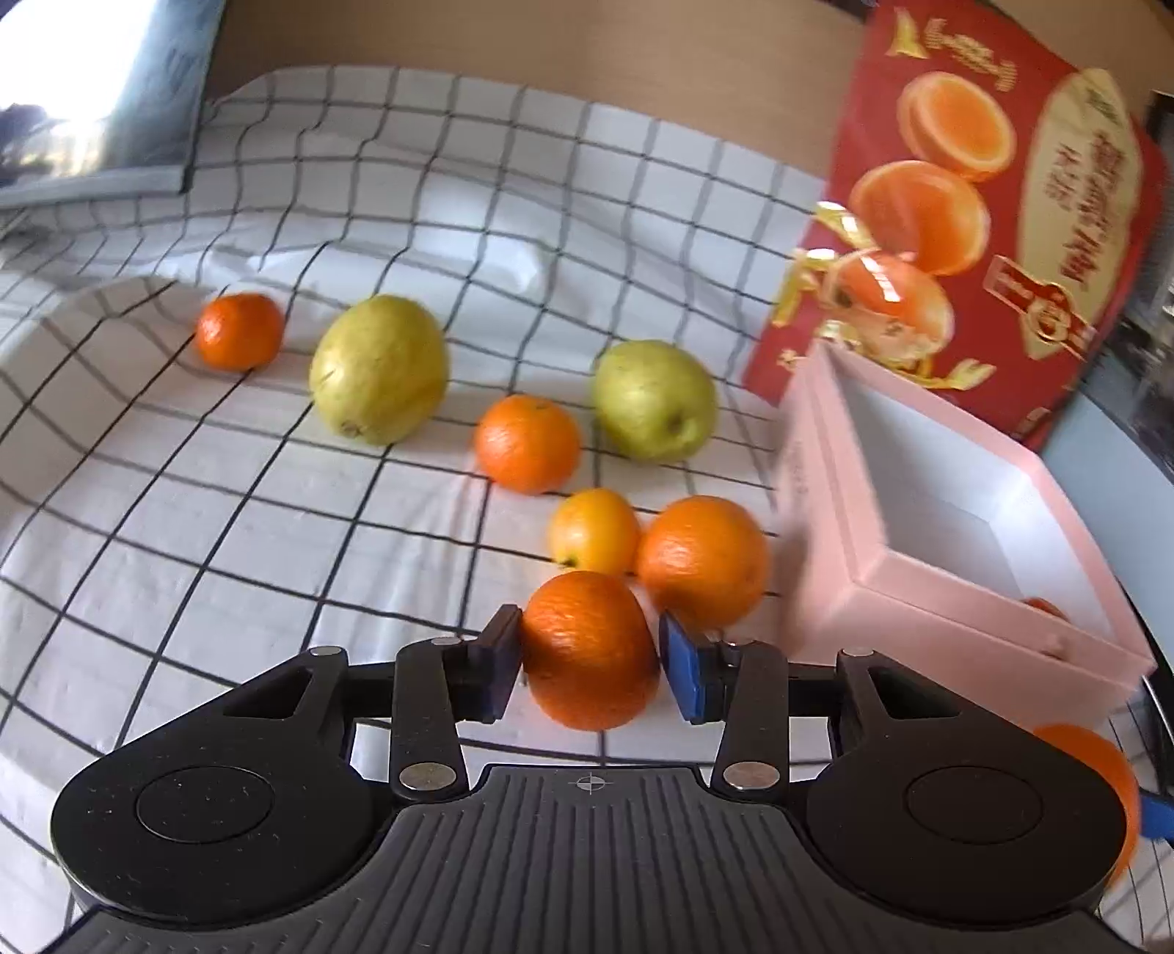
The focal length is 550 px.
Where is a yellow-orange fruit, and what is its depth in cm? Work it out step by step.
Pixel: (595, 533)
Opposite edges: (549, 523), (641, 537)
Apparent span = √((641 − 549)² + (537 − 523)²) = 93 px
Real span ≈ 3.2 cm
Distance from the camera = focal length × real span / apparent span = 550 × 3.2 / 93 = 18.9 cm
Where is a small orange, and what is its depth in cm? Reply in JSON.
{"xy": [591, 650], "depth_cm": 11.8}
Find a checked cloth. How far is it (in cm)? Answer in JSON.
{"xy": [221, 551], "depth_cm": 16.2}
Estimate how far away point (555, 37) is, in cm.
27.6
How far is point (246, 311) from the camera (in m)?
0.220
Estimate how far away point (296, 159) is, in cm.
27.6
